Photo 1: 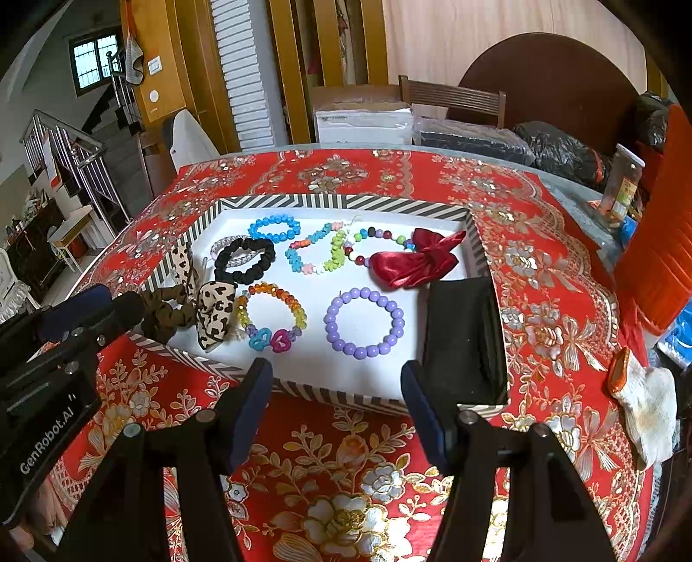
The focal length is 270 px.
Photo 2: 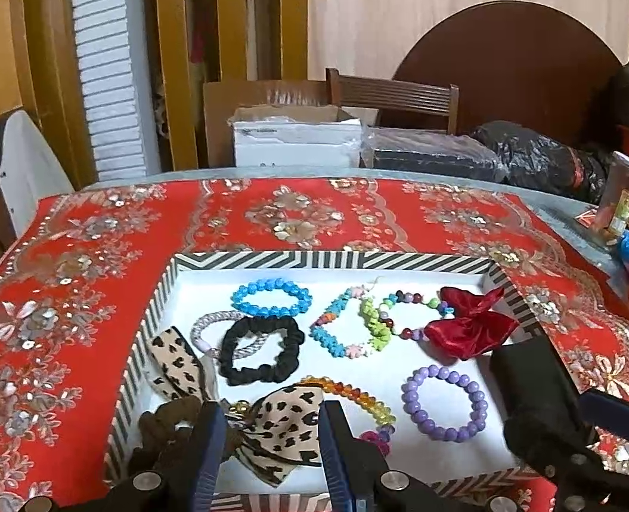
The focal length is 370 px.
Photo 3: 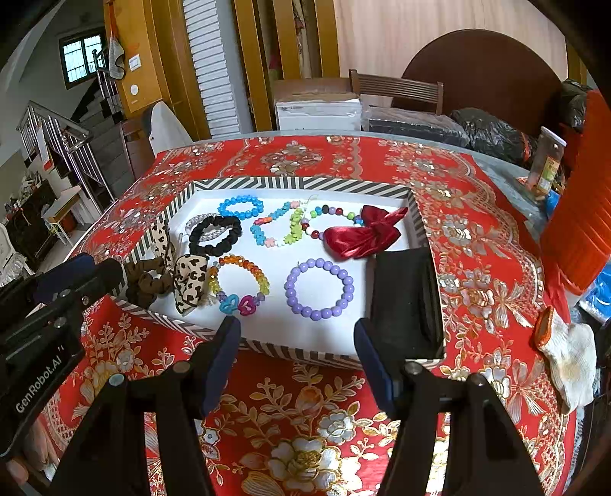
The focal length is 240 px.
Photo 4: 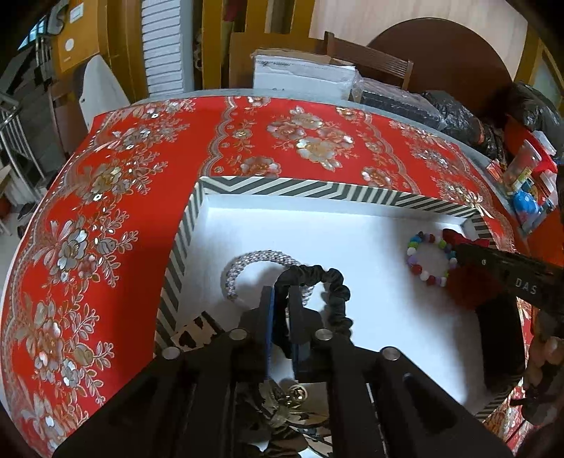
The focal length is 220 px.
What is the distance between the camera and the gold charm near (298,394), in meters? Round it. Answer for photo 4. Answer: 0.11
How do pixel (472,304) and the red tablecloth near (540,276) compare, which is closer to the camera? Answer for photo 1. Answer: pixel (472,304)
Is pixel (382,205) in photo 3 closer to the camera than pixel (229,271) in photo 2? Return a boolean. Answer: true
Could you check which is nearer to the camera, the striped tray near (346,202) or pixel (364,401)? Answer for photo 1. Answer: pixel (364,401)
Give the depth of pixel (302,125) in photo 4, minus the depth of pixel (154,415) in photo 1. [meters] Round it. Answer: 0.13
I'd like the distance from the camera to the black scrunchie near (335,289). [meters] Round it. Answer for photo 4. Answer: 0.15
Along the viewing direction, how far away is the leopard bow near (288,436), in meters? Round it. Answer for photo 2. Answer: 0.19
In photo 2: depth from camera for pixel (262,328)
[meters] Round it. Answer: 0.29
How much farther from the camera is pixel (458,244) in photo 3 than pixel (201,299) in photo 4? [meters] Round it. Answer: 0.11
